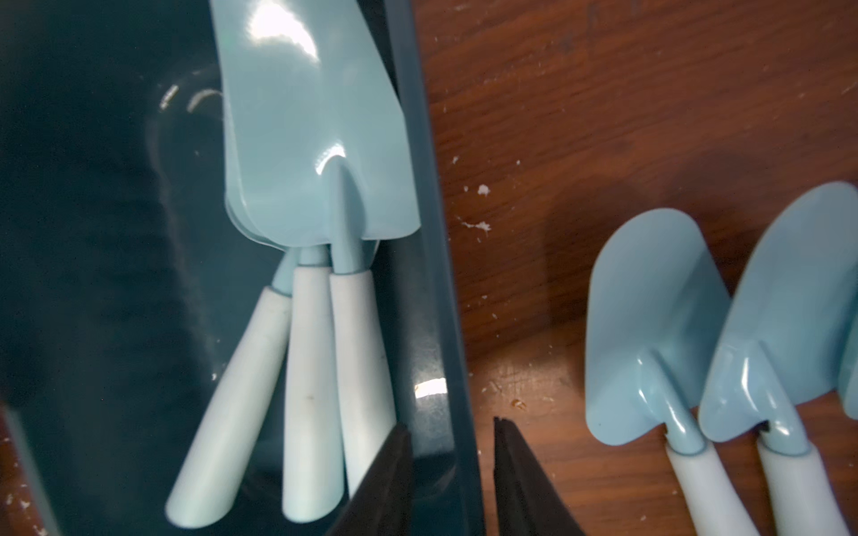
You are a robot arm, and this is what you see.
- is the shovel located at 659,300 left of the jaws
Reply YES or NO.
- NO
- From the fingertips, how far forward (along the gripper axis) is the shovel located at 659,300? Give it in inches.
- 1.9 in
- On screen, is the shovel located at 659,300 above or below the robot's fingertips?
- above
